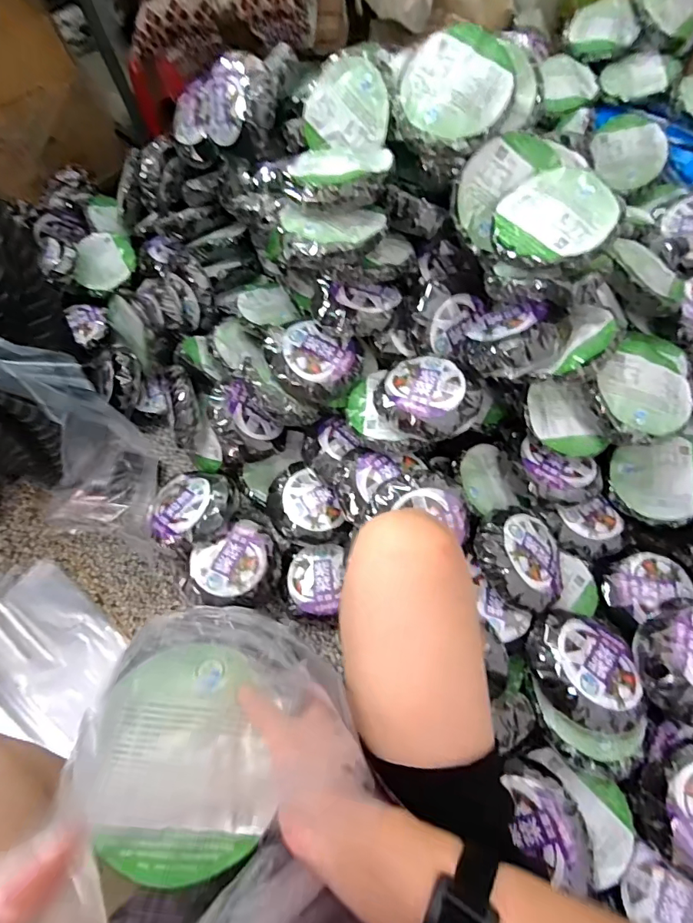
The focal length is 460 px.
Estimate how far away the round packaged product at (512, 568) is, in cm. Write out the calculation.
Edges: (518, 511), (518, 606)
Real span ≈ 14.3 cm
Span in the image = 606 − 511 = 95 px
Distance = focal length × real span ÷ span in the image = 460 × 14.3 ÷ 95 = 69.2 cm
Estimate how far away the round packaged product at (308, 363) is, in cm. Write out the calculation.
Edges: (267, 357), (363, 357)
Real span ≈ 16.4 cm
Span in the image = 363 − 267 = 96 px
Distance = focal length × real span ÷ span in the image = 460 × 16.4 ÷ 96 = 78.6 cm
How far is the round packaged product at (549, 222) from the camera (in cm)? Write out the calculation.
Edges: (493, 214), (621, 214)
Real span ≈ 17.4 cm
Span in the image = 621 − 493 = 128 px
Distance = focal length × real span ÷ span in the image = 460 × 17.4 ÷ 128 = 62.5 cm
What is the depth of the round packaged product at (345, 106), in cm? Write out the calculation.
Edges: (344, 52), (344, 148)
Real span ≈ 15.3 cm
Span in the image = 148 − 52 = 96 px
Distance = focal length × real span ÷ span in the image = 460 × 15.3 ÷ 96 = 73.3 cm
